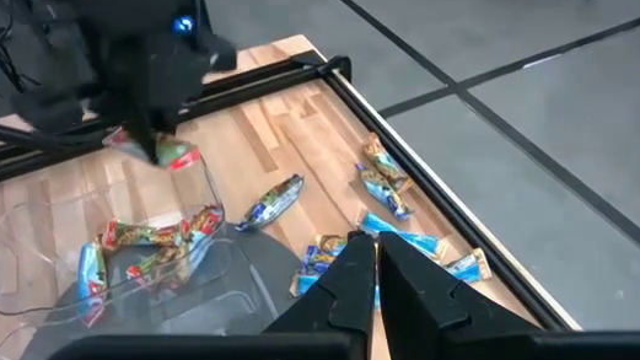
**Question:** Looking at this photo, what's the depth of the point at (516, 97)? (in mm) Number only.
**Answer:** 2138

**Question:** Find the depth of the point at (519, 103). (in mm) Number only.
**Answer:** 2104

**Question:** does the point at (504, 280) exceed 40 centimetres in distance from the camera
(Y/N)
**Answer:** Y.

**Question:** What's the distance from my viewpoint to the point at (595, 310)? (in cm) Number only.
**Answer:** 132.9

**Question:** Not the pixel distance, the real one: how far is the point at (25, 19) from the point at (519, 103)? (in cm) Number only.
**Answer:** 285.6

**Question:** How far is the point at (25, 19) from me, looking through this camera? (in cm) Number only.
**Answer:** 243.1

